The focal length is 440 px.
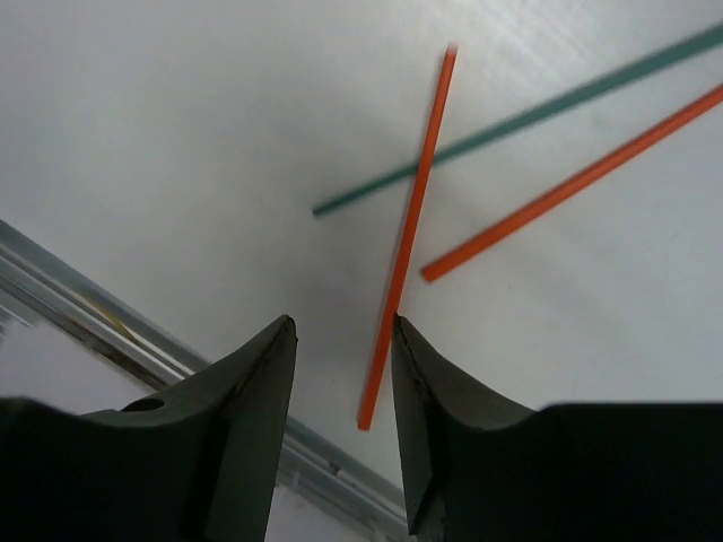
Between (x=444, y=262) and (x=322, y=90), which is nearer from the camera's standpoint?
(x=322, y=90)

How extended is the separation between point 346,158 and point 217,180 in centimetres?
5.9

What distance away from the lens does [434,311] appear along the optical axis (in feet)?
0.698

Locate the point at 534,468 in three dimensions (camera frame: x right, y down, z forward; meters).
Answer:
(0.015, 0.016, 0.038)

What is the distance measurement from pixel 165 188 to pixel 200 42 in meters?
0.064

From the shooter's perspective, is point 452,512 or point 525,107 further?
point 525,107

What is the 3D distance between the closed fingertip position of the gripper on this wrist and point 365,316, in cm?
6.9

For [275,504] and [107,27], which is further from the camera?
[275,504]

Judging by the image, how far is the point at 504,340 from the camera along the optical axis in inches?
8.48

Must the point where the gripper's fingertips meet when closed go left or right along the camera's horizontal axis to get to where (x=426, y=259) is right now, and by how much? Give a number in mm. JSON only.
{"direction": "right", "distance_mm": 36}

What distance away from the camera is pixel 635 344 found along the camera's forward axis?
209 millimetres

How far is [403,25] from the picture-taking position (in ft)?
0.546

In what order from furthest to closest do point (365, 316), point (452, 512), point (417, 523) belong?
1. point (365, 316)
2. point (417, 523)
3. point (452, 512)

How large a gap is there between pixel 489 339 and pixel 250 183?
0.135 meters

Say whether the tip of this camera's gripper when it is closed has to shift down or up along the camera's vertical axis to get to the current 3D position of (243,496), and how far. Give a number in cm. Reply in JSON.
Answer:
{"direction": "down", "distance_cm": 2.6}

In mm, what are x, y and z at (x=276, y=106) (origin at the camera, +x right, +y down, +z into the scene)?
(-36, -71, 183)

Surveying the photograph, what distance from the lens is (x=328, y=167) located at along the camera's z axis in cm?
19.1

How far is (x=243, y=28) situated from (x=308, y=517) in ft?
0.862

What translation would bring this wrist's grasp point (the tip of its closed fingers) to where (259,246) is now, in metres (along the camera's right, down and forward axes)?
(-0.042, -0.031, 0.059)

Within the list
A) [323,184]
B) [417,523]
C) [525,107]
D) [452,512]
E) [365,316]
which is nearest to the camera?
[452,512]

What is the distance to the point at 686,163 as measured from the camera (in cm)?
17.6

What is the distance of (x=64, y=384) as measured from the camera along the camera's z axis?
249 mm

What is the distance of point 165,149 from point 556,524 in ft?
0.672

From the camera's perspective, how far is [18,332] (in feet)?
0.789

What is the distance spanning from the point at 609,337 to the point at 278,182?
0.170 metres

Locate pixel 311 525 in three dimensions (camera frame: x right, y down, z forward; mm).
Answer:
(-31, 151, 268)

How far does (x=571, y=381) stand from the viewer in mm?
220
